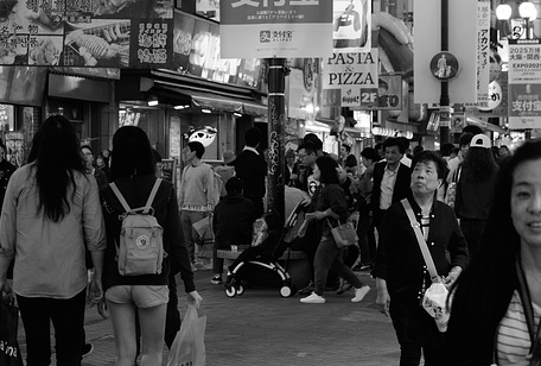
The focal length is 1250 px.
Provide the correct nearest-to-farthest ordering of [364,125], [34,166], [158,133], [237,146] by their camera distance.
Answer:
[34,166]
[158,133]
[237,146]
[364,125]

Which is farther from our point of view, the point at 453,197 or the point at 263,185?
the point at 263,185

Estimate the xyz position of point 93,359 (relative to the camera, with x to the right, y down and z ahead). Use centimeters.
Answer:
(-153, 152, 1069)

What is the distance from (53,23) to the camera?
18.0 metres

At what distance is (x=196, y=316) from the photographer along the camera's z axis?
7608 millimetres

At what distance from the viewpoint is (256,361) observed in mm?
10690

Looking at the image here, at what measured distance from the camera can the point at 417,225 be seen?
800 cm

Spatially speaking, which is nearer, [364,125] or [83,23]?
[83,23]

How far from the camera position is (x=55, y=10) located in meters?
17.9

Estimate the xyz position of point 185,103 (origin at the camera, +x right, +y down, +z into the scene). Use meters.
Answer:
(-1.93, -1.79, 28.32)

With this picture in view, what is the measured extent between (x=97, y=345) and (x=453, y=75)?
35.5ft

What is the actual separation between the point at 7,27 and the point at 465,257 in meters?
11.9

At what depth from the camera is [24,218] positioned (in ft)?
24.4

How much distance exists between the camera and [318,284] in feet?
50.5

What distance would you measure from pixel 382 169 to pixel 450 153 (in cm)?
426

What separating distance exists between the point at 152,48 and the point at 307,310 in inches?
220

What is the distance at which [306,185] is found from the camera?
18.5 meters

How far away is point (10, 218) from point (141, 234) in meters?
0.82

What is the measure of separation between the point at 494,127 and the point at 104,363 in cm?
5597

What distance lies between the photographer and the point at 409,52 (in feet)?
131

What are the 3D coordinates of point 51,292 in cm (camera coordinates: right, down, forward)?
(-129, 65, 732)

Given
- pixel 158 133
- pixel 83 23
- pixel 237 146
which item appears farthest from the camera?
pixel 237 146

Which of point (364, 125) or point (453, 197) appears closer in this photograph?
point (453, 197)
